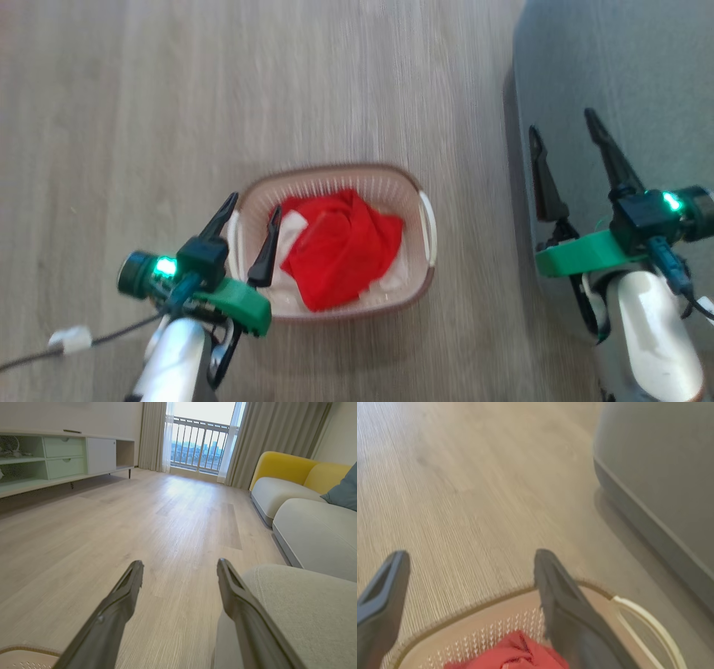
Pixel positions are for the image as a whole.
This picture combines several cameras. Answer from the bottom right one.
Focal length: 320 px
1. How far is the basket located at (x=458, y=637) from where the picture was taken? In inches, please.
15.1 inches.
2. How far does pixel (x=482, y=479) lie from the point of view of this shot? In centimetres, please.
76.8 centimetres.
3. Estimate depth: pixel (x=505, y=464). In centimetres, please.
81.6 centimetres.
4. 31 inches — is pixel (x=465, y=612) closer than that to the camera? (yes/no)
Yes.
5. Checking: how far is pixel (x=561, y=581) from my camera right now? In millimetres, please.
96 millimetres.
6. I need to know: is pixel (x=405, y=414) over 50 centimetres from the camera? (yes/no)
Yes.
